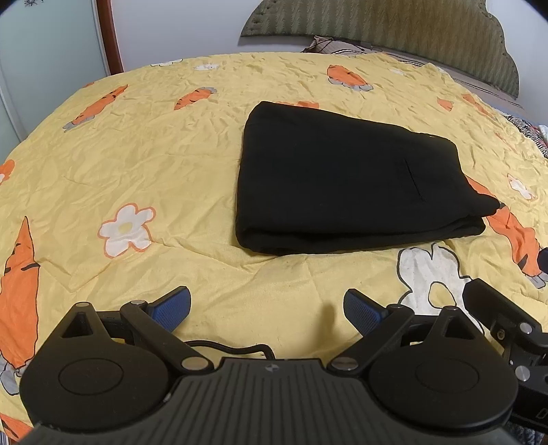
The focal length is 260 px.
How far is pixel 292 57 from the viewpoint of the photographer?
2.071ft

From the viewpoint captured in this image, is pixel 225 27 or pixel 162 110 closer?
pixel 162 110

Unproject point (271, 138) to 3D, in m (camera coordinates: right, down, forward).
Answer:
(-0.001, -0.103, 0.279)

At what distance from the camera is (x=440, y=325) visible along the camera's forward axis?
7.4 cm

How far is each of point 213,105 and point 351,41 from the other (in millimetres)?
1201

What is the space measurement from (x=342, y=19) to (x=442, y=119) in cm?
106.7

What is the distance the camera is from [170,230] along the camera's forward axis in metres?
0.22

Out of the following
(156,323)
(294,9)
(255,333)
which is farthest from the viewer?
(294,9)

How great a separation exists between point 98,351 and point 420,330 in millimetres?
116

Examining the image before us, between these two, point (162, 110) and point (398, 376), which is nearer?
point (398, 376)

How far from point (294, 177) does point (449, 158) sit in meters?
0.21

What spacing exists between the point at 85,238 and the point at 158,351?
21.1 centimetres

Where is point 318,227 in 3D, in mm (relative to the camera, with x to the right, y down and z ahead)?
(35, -2, 188)

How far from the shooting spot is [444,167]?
0.814ft

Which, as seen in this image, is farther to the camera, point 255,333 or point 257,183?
point 257,183

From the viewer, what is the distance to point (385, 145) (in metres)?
0.27

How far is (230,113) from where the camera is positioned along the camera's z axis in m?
0.36

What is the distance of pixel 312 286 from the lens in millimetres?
183

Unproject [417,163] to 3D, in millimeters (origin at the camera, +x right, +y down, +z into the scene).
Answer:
(166, -75, 252)

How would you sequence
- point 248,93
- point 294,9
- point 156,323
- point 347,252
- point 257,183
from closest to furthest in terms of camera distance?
point 156,323 < point 347,252 < point 257,183 < point 248,93 < point 294,9

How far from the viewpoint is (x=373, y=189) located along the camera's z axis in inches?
8.79

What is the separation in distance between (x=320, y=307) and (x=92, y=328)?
0.14 metres

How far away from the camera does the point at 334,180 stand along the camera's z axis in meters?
0.23
